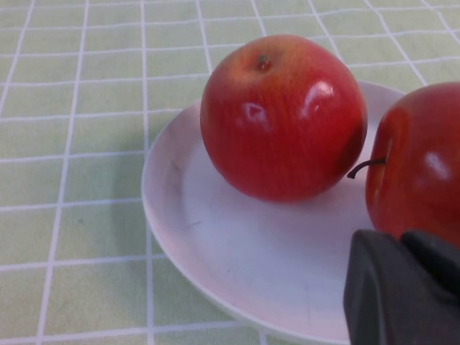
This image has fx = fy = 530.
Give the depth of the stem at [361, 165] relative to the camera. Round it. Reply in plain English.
25cm or so.
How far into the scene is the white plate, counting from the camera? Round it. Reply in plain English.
Estimated at 25cm.
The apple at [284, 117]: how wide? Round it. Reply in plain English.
Looks like 8cm.
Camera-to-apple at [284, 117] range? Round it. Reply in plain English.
23cm, roughly.
